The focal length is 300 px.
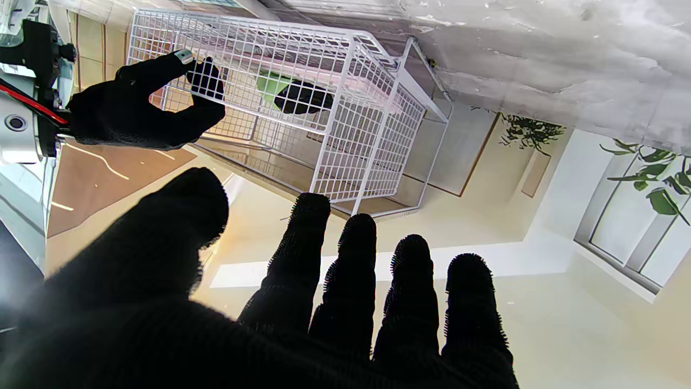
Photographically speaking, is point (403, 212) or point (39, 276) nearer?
point (403, 212)

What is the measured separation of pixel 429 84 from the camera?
373 millimetres

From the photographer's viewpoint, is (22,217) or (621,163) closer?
(621,163)

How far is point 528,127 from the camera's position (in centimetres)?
46.1

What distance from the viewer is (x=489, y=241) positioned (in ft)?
1.52

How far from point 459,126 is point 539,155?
12.7 cm

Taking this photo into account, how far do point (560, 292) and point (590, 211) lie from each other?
126 mm

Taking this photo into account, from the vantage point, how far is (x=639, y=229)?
1.335 ft

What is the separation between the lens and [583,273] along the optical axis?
42.1 cm

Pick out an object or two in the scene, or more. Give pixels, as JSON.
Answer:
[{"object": "green-and-black mouse", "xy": [294, 93]}]

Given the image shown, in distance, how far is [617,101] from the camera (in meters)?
0.25

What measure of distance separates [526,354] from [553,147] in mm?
312

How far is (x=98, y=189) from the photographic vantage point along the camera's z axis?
1041 millimetres

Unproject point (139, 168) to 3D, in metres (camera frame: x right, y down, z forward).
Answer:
(-0.640, -0.104, 0.952)

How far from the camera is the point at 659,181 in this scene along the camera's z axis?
15.54 inches

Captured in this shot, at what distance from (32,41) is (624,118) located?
532mm

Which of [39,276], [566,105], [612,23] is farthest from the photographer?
[39,276]

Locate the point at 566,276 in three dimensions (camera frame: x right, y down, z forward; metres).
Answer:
(0.333, 0.109, 0.425)
